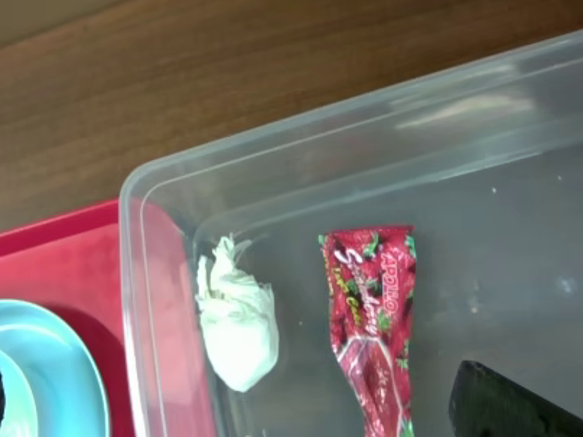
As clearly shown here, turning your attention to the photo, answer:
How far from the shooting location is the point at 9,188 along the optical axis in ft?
1.199

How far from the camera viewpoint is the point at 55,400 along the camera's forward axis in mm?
286

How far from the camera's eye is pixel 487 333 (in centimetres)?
28.3

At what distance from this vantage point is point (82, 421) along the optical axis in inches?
10.99

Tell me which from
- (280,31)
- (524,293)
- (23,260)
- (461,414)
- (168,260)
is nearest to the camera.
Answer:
(461,414)

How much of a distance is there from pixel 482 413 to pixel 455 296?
0.212 meters

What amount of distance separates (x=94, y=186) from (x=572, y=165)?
330 millimetres

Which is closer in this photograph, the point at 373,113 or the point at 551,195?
the point at 373,113

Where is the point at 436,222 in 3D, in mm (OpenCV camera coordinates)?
(89, 2, 308)

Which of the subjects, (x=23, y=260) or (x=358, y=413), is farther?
(x=23, y=260)

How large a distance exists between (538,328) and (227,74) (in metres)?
0.277

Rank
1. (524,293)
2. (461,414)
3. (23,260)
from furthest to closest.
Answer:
(23,260)
(524,293)
(461,414)

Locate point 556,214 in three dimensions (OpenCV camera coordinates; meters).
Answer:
(0.156, -0.003, 0.302)

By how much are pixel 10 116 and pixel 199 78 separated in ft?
0.595

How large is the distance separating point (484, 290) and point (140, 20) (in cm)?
35.6

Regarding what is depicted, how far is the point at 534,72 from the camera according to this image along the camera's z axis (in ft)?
0.776

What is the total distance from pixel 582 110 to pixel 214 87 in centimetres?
24.6

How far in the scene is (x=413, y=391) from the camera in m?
0.277

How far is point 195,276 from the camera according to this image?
29.7cm

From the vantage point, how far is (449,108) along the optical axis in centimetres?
24.5

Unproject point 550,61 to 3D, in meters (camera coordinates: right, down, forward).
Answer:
(0.120, -0.074, 0.235)

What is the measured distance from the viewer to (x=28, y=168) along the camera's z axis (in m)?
0.370

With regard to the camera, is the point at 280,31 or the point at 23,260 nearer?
the point at 23,260
